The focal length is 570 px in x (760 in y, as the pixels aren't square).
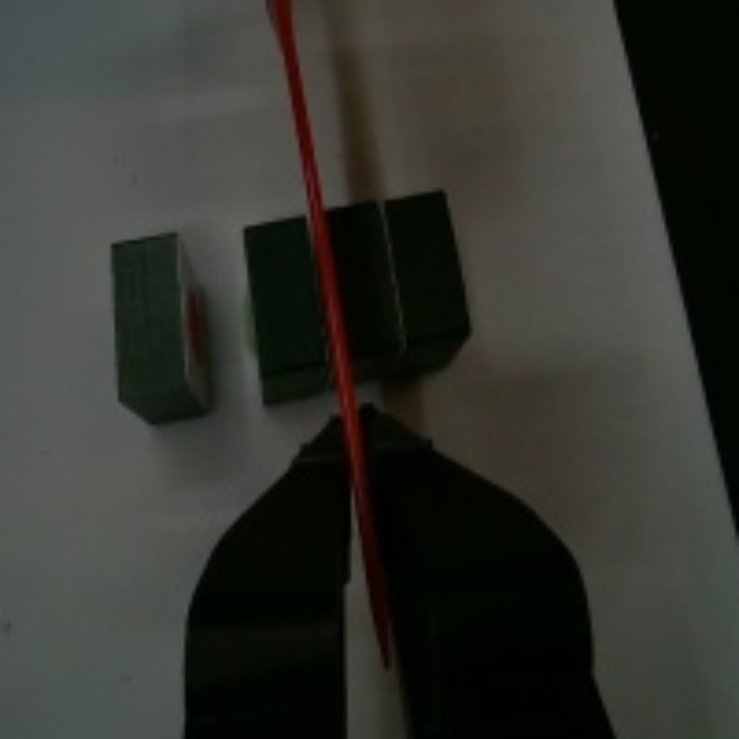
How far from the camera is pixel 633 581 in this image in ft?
0.586

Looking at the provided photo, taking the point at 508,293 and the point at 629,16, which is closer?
the point at 508,293

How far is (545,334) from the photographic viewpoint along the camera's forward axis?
0.635 feet

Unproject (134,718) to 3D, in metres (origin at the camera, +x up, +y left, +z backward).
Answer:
(-0.074, 0.066, -0.161)

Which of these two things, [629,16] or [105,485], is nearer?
[105,485]

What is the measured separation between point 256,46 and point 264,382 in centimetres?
10.9

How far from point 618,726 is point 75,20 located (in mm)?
254

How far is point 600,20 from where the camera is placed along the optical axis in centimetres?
22.2

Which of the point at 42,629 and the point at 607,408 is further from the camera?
the point at 607,408

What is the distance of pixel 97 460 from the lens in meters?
0.174

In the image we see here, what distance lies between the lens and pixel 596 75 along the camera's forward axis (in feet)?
0.709

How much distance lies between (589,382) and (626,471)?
2.4 cm

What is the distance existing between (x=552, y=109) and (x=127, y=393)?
0.544 ft

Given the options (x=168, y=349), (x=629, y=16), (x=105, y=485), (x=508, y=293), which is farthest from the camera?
(x=629, y=16)

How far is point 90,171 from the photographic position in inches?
7.54

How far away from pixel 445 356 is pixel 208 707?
114mm

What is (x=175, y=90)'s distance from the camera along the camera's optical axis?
0.655 ft

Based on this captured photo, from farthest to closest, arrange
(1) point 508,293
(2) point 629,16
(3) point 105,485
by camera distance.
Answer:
(2) point 629,16 > (1) point 508,293 > (3) point 105,485

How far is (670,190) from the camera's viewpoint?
20.7 cm

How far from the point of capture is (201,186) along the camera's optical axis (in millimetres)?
194

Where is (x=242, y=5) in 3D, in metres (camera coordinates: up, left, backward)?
(0.103, 0.048, -0.208)

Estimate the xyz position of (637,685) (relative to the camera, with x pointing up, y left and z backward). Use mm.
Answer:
(-69, -78, -172)

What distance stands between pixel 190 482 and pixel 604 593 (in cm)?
12.9
